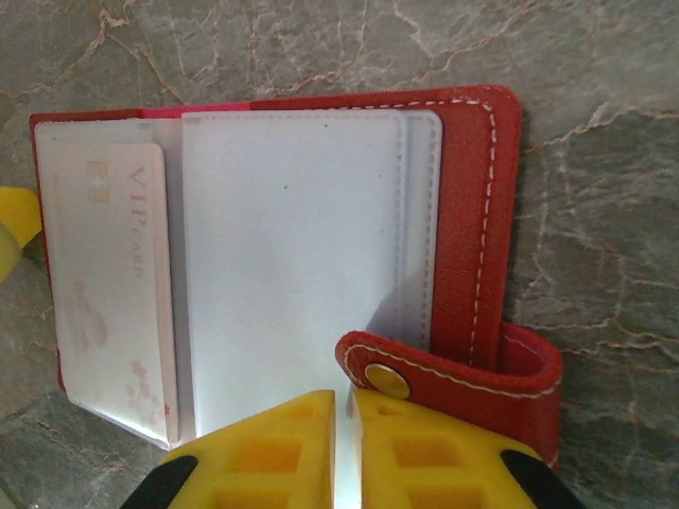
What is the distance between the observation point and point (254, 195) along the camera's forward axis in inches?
3.53

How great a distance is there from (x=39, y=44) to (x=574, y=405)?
0.191 m

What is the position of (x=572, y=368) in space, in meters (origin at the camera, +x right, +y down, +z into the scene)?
(0.041, 0.021, 0.073)

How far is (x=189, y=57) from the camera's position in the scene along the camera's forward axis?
0.355ft

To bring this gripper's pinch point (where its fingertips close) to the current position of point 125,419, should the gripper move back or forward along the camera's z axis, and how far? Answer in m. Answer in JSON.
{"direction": "forward", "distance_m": 0.037}

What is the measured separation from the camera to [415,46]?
7.8cm

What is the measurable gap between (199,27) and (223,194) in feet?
0.153

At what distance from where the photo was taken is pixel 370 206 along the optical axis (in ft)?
0.254

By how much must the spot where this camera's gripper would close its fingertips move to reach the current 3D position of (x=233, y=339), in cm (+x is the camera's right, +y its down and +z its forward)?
(-2.7, -1.4, 0.7)

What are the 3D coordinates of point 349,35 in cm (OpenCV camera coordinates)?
(0.1, -4.4, 8.5)

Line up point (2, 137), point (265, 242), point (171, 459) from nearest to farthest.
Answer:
point (171, 459), point (265, 242), point (2, 137)

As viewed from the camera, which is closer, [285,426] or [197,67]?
[285,426]

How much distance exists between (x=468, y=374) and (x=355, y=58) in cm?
6.5

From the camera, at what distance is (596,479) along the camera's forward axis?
0.243ft

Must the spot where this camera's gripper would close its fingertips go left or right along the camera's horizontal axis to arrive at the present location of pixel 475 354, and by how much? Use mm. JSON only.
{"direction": "right", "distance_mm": 24}

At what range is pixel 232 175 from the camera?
3.59 inches

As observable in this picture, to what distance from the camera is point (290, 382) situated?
95mm

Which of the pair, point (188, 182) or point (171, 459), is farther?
point (188, 182)

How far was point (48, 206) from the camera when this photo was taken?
13.3cm

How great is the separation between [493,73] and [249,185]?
5.2 centimetres

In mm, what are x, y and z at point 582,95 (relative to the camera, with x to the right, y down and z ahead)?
(38, -25, 66)

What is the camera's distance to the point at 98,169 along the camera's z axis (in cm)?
11.5

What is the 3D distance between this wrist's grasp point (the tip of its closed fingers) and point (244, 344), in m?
0.028

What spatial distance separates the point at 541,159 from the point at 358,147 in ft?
0.105

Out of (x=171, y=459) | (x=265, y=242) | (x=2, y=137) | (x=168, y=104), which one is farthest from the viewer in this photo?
(x=2, y=137)

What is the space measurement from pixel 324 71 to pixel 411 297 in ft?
0.169
